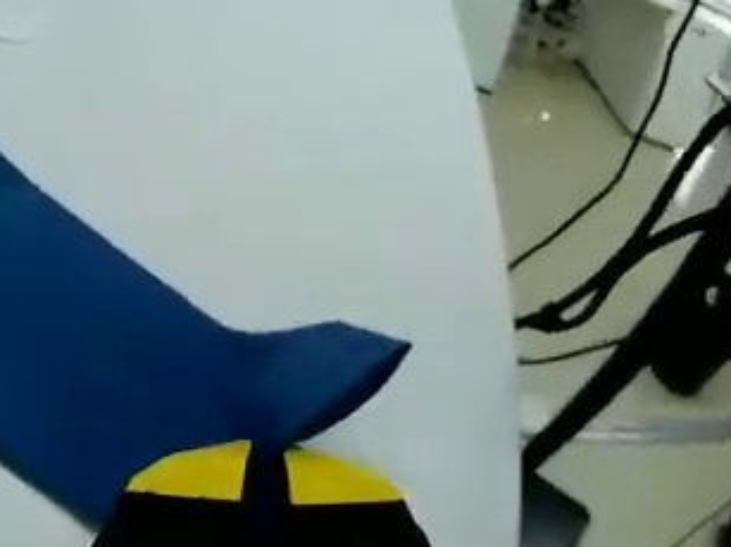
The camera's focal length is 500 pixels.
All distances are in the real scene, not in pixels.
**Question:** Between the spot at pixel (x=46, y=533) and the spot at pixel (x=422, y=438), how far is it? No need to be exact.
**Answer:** 13 cm

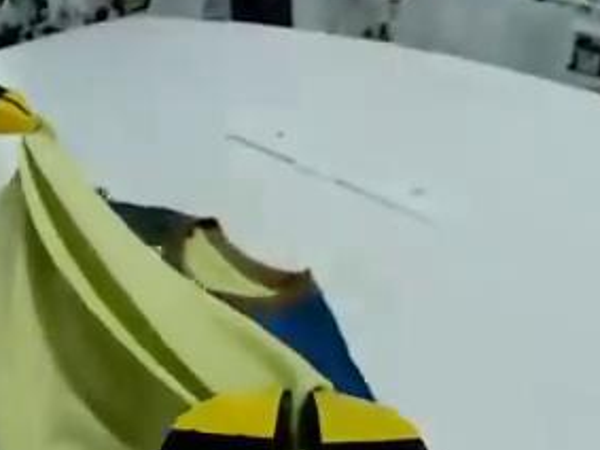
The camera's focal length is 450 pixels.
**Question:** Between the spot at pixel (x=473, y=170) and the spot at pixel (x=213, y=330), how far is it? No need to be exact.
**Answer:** 37 cm

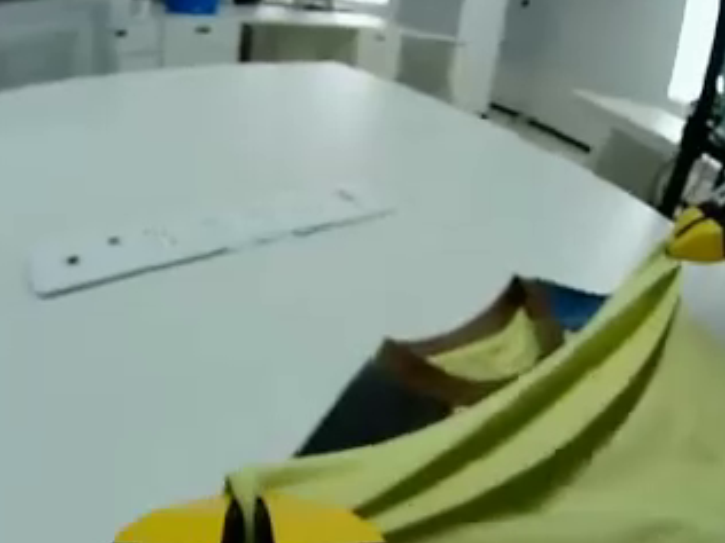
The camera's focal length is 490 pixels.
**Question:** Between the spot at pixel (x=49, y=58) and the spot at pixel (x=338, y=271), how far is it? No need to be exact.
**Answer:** 73 cm

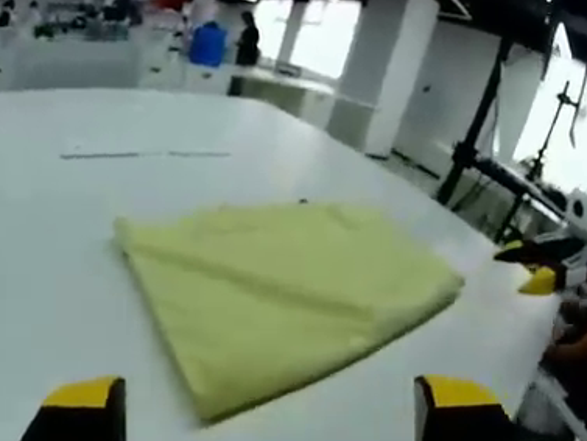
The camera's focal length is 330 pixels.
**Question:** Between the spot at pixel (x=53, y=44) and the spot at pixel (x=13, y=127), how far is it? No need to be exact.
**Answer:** 53 cm

